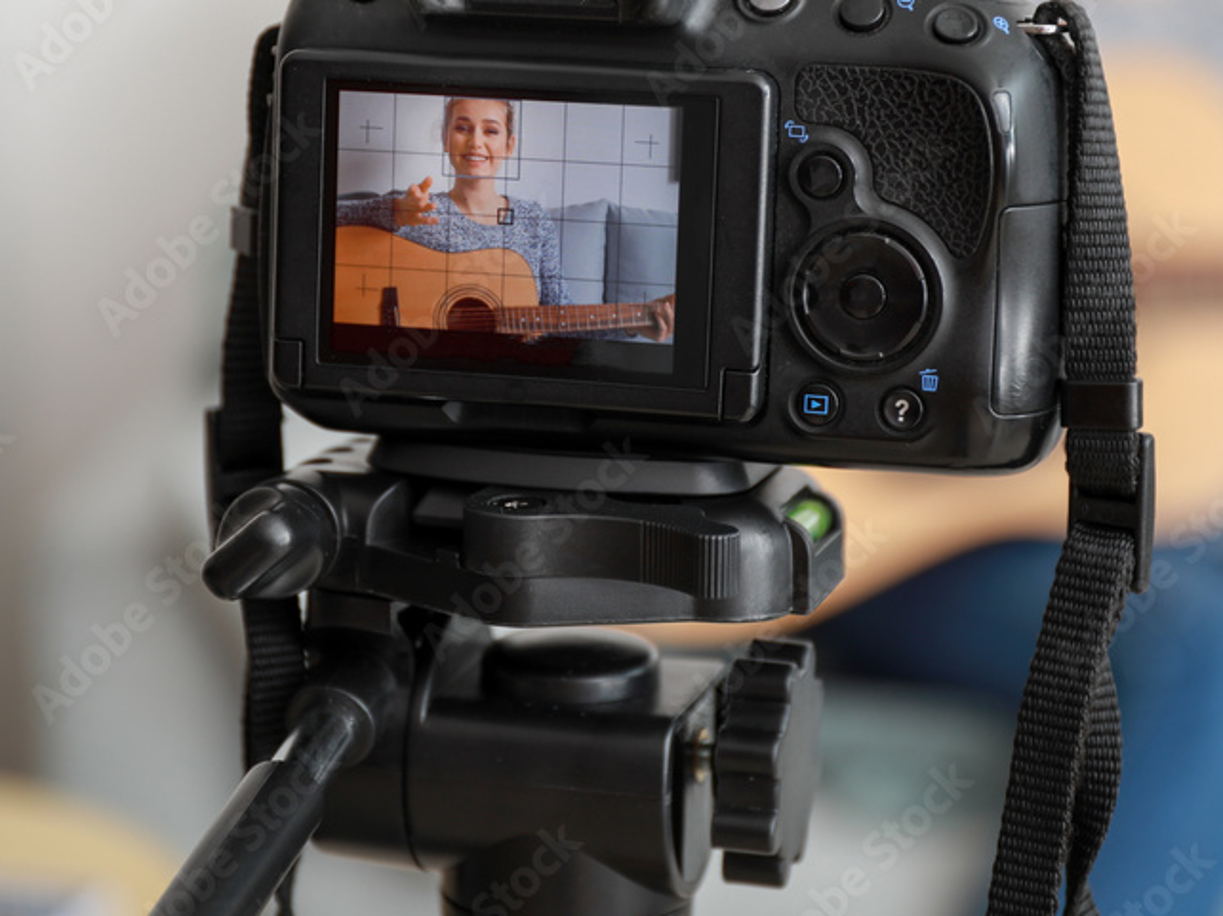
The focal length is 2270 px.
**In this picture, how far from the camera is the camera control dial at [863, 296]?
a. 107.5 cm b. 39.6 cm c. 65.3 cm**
b

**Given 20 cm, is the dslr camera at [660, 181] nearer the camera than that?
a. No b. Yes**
a

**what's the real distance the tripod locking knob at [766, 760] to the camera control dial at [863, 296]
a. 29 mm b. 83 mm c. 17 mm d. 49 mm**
b

